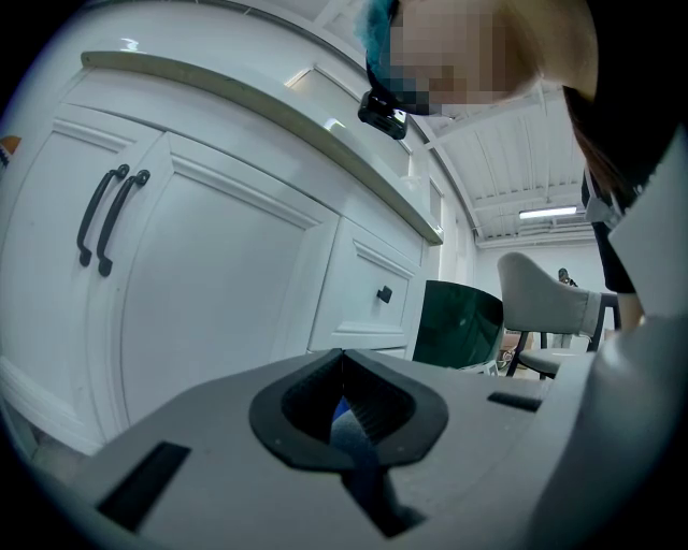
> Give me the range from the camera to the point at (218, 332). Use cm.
16.4 cm
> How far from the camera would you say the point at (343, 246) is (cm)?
26.9 cm
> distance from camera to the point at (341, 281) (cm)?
26.8 cm
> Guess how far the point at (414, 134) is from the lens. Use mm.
1564 mm
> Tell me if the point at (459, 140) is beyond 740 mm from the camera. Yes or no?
Yes
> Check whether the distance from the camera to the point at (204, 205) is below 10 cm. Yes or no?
No
